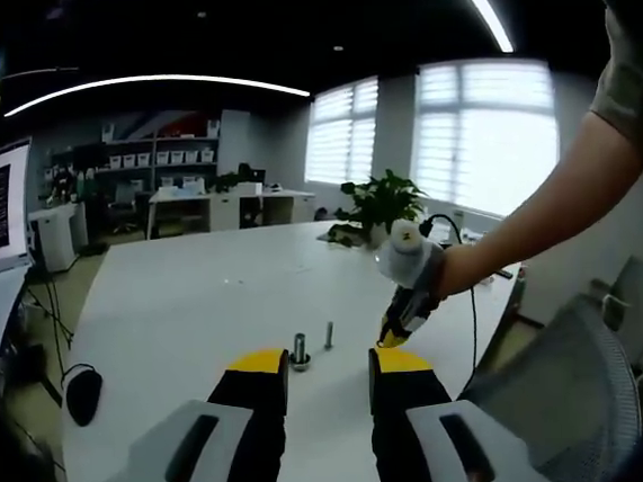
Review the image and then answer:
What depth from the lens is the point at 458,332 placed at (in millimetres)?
464

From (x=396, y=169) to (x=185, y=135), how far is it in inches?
189.29

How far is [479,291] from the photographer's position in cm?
68.1

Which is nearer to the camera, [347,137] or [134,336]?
[134,336]

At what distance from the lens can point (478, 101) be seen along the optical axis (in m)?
1.832

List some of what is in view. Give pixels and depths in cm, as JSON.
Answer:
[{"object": "white tabletop", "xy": [175, 309], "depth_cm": 47.6}, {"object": "smaller bolt", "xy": [329, 335], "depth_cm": 40.8}, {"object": "threaded stud", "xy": [300, 350], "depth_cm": 35.3}]

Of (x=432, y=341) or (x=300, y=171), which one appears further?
(x=300, y=171)

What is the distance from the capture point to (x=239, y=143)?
5.426 m

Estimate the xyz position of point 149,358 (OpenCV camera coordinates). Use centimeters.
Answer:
(-31.5, 21.1, 30.8)

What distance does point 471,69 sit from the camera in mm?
1763

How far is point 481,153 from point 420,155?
0.784 meters

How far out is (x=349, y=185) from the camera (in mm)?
1102

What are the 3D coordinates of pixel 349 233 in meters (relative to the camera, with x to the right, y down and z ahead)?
(0.126, -0.033, 1.060)

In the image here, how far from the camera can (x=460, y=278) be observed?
26.0 centimetres

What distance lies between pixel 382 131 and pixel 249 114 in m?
4.110

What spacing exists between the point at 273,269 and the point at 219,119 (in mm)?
5827

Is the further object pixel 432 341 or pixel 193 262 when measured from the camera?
pixel 193 262

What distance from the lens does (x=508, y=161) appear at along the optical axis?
171.2 cm
